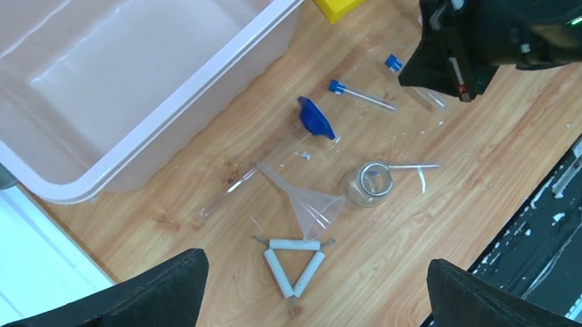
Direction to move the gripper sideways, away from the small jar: left.
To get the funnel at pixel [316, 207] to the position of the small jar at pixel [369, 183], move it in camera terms 5.3 centimeters to the right, 2.4 centimeters up and 2.9 centimeters back.
